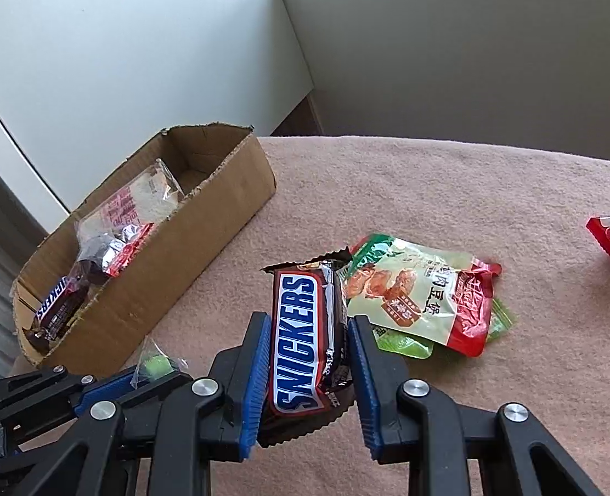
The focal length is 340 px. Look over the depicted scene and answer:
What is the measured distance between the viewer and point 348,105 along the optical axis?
30.13 inches

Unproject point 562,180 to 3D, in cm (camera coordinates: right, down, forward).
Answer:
(20.1, -5.1, 20.4)

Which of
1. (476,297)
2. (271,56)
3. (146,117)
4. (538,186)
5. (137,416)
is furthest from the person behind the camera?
(271,56)

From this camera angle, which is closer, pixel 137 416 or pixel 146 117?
pixel 137 416

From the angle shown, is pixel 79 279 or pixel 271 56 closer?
pixel 79 279

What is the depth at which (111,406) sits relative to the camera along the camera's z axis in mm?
67

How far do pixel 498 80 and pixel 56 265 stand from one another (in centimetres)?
78.7

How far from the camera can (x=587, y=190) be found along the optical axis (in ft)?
0.622

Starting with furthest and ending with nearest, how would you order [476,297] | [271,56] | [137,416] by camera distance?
[271,56] > [476,297] > [137,416]

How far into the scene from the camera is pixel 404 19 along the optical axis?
53.7 cm

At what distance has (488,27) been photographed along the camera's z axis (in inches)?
18.37

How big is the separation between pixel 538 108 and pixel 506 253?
0.573 metres

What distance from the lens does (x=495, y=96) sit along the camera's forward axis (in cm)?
56.8

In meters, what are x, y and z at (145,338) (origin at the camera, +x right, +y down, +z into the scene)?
(-0.121, 0.070, 0.230)

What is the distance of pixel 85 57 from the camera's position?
1.024 ft

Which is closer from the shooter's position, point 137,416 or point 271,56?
point 137,416

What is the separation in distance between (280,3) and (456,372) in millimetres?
759

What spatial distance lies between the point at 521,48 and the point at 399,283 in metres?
0.607

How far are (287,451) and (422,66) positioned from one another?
706mm

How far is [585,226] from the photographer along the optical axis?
174 millimetres

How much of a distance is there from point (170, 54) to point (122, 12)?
10.9 cm

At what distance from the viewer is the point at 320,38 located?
651mm

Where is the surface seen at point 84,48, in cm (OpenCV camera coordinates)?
(-28.3, -25.2, 30.6)
